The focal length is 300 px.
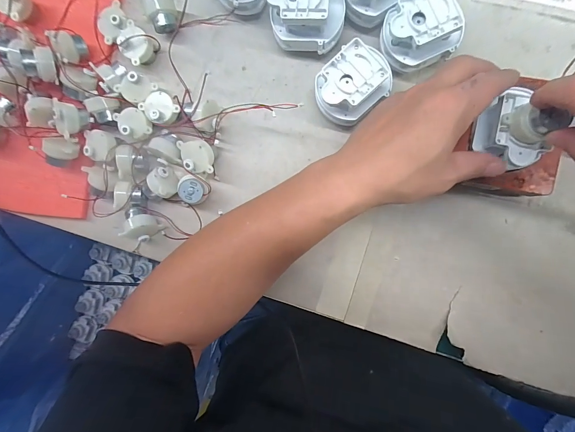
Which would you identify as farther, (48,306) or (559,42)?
(48,306)

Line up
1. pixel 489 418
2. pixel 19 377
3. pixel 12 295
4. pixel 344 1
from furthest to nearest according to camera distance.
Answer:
pixel 19 377 > pixel 12 295 > pixel 344 1 > pixel 489 418

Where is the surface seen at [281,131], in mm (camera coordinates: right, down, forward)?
(-6, -89, 312)

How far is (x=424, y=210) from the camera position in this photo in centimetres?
30.0

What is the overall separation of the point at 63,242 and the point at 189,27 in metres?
0.60

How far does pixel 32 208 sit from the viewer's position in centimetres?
34.9

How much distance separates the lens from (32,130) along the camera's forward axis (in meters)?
0.30

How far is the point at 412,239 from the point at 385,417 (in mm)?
162

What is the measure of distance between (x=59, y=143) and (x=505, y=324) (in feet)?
1.60

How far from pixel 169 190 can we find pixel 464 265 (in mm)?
309

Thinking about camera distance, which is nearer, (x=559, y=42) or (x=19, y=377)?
(x=559, y=42)

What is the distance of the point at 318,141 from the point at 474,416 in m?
0.28

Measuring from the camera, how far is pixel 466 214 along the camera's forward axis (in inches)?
11.71

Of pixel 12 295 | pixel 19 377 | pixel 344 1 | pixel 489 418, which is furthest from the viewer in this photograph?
pixel 19 377

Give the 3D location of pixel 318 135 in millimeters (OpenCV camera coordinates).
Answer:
(32, -84, 309)

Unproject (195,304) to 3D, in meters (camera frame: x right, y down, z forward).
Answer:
(-0.072, 0.069, 0.233)

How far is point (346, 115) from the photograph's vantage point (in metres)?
0.28

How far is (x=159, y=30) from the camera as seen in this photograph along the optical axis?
0.31 meters

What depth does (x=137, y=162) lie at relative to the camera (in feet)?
1.02

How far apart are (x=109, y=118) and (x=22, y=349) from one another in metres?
0.66

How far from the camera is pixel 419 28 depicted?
25.3 centimetres

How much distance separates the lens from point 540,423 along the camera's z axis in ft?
1.91

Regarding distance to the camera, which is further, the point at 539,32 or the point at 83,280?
the point at 83,280
